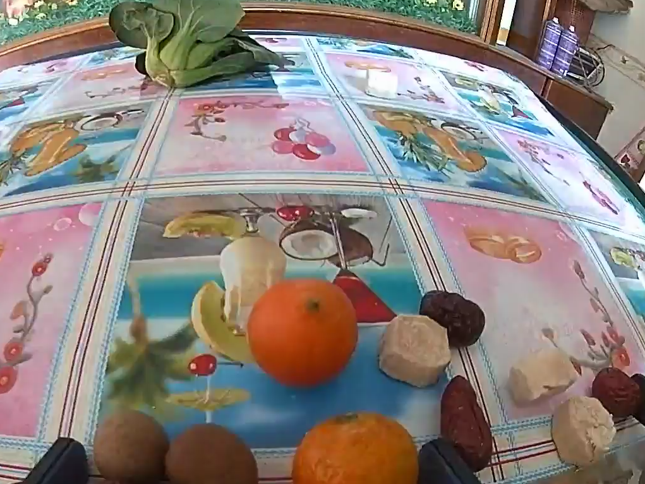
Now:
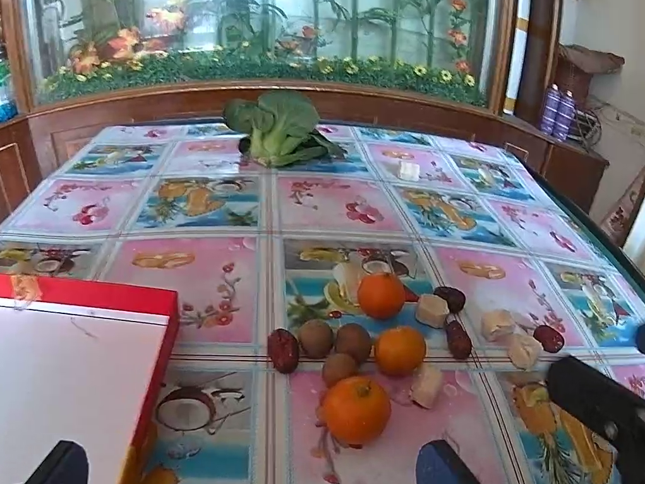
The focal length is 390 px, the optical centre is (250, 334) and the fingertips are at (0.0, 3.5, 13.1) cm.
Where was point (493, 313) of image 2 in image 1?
[539, 355]
